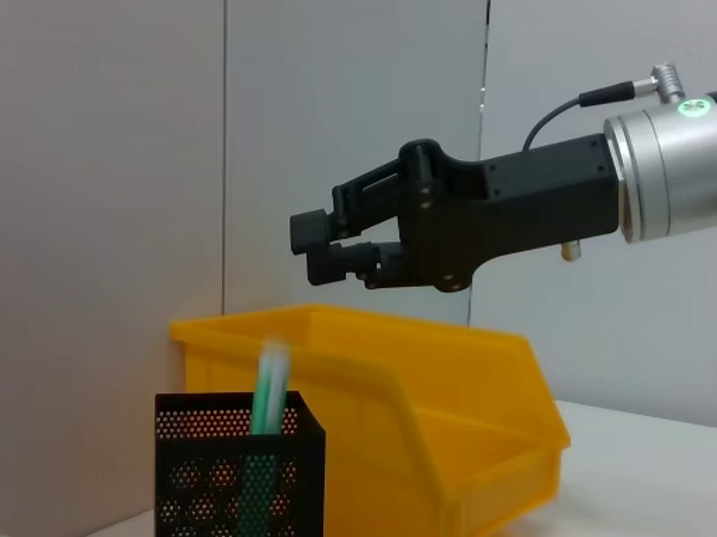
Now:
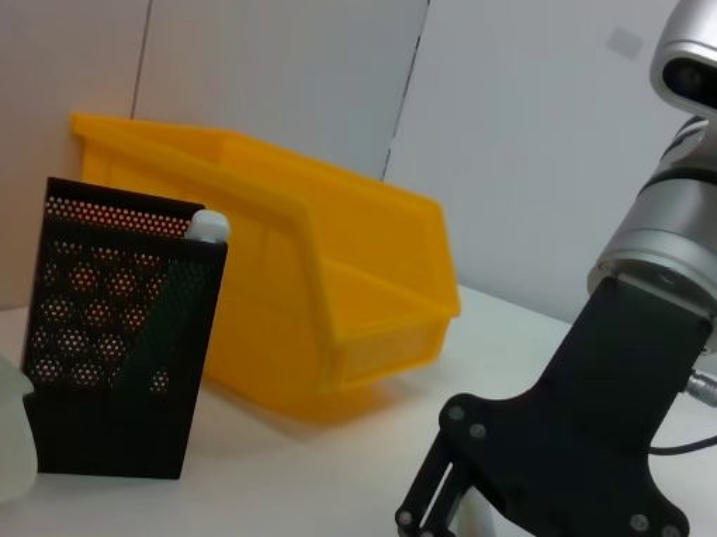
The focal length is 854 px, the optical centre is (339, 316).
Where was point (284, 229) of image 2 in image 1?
[378, 397]
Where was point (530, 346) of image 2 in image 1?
[656, 457]
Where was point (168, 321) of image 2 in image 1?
[281, 513]
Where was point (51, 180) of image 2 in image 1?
[158, 397]
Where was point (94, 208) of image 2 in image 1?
[200, 414]
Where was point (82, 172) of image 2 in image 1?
[185, 374]
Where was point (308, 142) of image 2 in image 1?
[390, 296]
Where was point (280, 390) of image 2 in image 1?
out of view
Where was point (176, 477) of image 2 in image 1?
out of view
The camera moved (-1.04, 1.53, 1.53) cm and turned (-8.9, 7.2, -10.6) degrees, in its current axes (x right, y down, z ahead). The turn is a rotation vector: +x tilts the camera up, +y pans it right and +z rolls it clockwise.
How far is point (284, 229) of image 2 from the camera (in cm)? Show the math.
Same point in image 1: (378, 397)
Lens distortion: small
Without the rotation = (378, 397) rotated by (8.9, -7.2, 10.6) degrees = (268, 261)
Shift in y = 261 - 229 = 32 px
Pixels from centre = 261 - 316 = -55 px
Depth = (focal length * move down - pixels from centre * move ahead) / shift = (854 * 1.53 - (-55) * 1.53) / 32 = (1306.62 - (-84.15)) / 32 = 1390.77 / 32 = 43.5 cm
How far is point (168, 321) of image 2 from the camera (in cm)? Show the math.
Same point in image 1: (281, 513)
Lens distortion: small
Without the rotation = (281, 513) rotated by (8.9, -7.2, 10.6) degrees = (151, 356)
Shift in y = 356 - 321 = 35 px
Pixels from centre = 356 - 316 = 40 px
Depth = (focal length * move down - pixels from centre * move ahead) / shift = (854 * 1.53 - 40 * 1.53) / 35 = (1306.62 - 61.2) / 35 = 1245.42 / 35 = 35.6 cm
